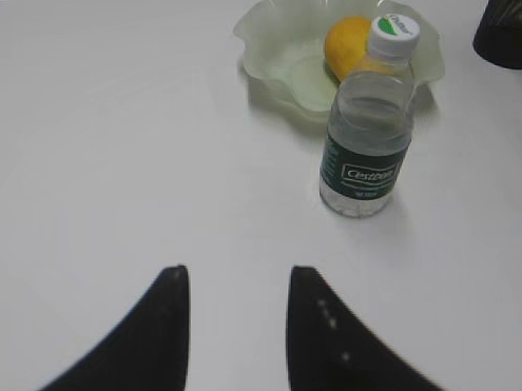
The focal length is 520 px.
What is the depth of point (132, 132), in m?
0.51
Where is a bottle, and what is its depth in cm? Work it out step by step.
Pixel: (369, 131)
Opposite edges: (333, 108), (412, 122)
Size in pixels = √((412 - 333)² + (122 - 108)²) = 80 px
Real size ≈ 5.7 cm
Distance from the camera = focal length × real size / size in pixels = 520 × 5.7 / 80 = 37.0 cm
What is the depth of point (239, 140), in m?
0.50
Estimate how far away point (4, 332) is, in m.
0.37
